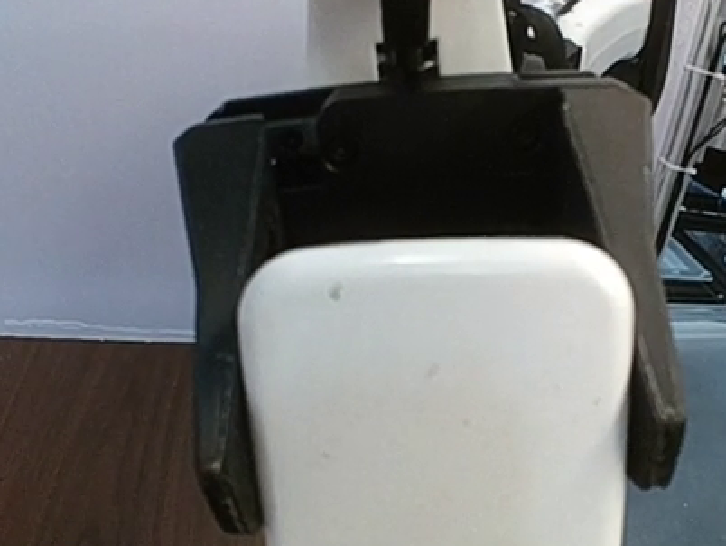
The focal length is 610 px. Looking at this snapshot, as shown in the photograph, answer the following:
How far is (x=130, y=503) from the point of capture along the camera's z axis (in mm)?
443

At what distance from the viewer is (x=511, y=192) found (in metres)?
0.131

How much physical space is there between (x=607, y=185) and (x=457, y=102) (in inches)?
1.50

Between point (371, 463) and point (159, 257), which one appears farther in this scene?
point (159, 257)

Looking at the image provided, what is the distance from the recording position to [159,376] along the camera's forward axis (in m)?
0.577

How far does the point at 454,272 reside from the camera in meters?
0.072

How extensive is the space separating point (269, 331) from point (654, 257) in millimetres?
58

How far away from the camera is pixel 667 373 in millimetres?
73

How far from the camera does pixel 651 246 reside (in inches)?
3.44

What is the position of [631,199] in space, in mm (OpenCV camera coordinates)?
(44, -13, 94)

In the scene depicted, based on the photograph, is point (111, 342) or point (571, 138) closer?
point (571, 138)

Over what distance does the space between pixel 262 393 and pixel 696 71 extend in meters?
0.638

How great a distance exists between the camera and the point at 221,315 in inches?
3.50

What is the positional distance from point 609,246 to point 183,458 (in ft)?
1.559

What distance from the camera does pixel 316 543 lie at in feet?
0.251

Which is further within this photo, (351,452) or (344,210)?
(344,210)

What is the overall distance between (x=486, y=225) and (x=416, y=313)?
68 millimetres

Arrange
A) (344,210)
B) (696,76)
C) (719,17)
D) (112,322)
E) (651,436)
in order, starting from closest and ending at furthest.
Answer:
1. (651,436)
2. (344,210)
3. (719,17)
4. (696,76)
5. (112,322)

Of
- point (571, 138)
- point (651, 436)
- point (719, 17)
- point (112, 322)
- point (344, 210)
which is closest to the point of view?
point (651, 436)

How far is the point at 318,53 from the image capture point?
0.150m

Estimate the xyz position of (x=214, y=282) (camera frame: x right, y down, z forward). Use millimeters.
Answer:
(-23, 1, 94)

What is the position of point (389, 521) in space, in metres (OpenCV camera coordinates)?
(0.003, 0.032, 0.074)

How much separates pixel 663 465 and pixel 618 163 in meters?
0.054
